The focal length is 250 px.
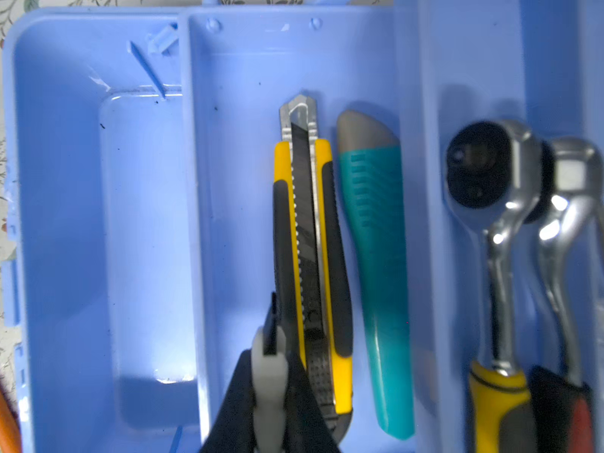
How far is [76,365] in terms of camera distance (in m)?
0.145

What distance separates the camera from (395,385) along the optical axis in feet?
0.446

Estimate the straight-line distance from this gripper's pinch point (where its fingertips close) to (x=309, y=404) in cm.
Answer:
3.0

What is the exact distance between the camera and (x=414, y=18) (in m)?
0.089

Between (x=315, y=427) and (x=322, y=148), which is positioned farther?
(x=322, y=148)

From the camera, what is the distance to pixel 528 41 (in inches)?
4.55

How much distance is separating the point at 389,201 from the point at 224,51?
0.353ft

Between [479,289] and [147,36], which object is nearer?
[479,289]

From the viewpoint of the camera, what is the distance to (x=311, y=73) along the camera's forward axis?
13.4 cm

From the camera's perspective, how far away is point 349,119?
0.128 m

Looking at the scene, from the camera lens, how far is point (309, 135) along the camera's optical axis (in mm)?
127

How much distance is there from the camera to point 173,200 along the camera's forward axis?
189 mm

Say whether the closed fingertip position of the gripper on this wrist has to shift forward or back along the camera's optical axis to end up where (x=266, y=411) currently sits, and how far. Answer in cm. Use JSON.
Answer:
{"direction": "back", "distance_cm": 2.4}

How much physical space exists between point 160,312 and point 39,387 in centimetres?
7.6

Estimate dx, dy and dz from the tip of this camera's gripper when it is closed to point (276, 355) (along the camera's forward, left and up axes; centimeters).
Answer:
(-1.6, -0.5, 1.1)

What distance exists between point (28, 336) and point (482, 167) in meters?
0.213

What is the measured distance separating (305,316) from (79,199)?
0.538 feet

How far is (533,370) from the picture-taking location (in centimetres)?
11.2

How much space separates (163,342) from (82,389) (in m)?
0.053

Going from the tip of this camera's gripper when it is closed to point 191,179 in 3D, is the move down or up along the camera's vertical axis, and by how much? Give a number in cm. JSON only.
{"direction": "up", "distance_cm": 6.7}

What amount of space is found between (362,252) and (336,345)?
4.3 centimetres

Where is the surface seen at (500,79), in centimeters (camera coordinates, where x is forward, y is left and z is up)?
(11.5, -8.1, 5.7)

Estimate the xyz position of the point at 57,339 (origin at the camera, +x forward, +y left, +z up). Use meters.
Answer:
(0.131, 0.141, -0.061)

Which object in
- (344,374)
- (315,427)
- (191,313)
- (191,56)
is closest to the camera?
(315,427)

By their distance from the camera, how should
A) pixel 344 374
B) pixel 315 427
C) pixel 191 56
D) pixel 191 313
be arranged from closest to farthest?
1. pixel 315 427
2. pixel 191 56
3. pixel 344 374
4. pixel 191 313

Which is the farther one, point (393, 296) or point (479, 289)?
point (393, 296)

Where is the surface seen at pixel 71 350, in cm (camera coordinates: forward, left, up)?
(14.1, 14.2, -7.1)
